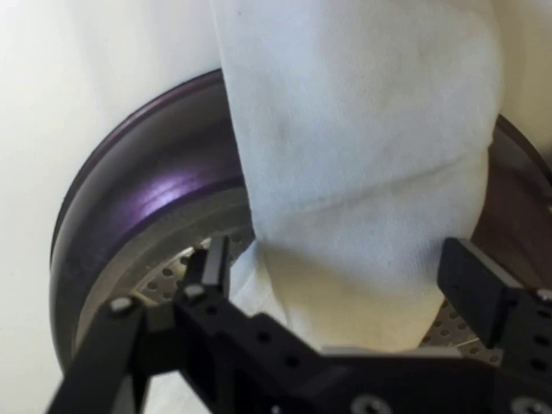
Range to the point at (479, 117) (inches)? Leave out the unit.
6.3
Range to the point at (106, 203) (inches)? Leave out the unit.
7.8
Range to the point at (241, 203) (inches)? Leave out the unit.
7.2
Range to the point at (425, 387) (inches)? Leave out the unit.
3.5
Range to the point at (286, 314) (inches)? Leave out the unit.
7.0
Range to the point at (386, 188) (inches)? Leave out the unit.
6.4
